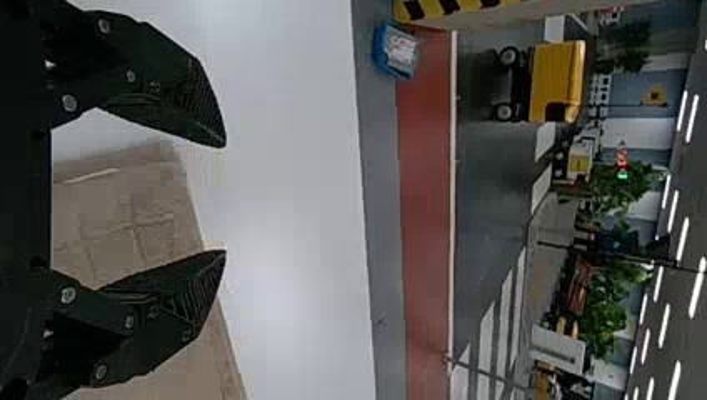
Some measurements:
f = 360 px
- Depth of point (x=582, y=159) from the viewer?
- 740.9 centimetres
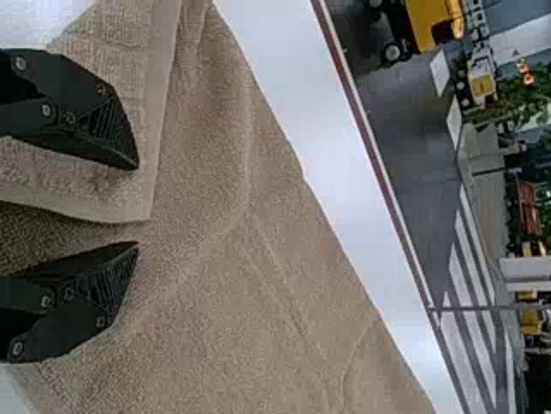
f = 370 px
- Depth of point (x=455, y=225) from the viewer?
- 516.6 centimetres
